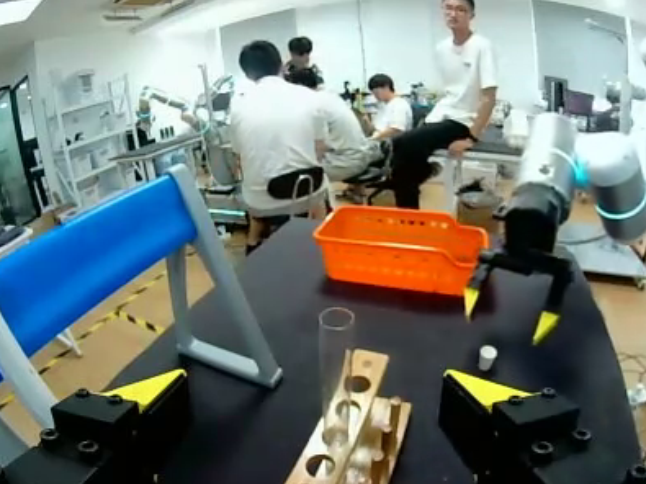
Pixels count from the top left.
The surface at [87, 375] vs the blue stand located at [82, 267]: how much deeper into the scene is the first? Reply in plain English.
The gap is 1.13 meters.
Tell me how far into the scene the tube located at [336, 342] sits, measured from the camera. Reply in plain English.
Estimated at 0.19 meters.
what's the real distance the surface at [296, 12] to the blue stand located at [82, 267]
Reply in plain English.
Around 5.98 meters, point to point.
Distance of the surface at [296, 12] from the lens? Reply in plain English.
4.82 meters or so.
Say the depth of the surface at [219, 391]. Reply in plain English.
0.40 meters or so.
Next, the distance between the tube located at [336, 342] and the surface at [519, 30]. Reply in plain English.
They're about 5.52 meters apart.
